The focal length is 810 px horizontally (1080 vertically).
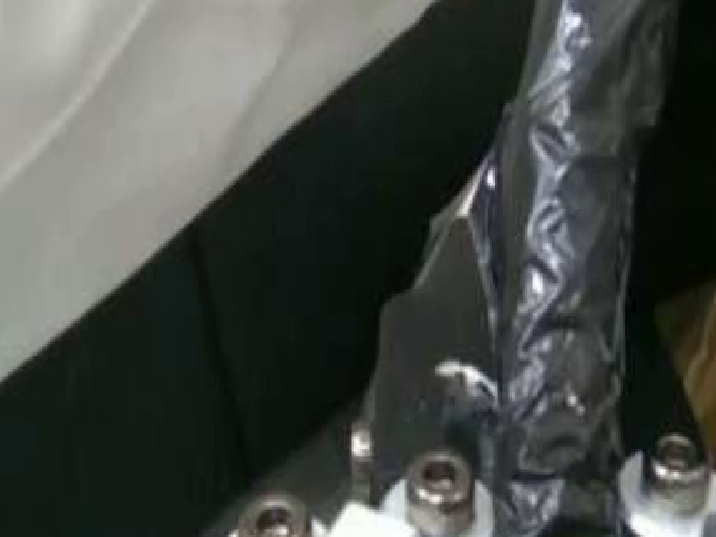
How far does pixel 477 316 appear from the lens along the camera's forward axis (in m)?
0.110

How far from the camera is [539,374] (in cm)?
9.2

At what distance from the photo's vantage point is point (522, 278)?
0.095m

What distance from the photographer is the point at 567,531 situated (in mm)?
88

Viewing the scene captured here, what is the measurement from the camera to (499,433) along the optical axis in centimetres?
9.4

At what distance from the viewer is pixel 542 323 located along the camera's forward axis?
93 mm

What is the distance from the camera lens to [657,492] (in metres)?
0.091
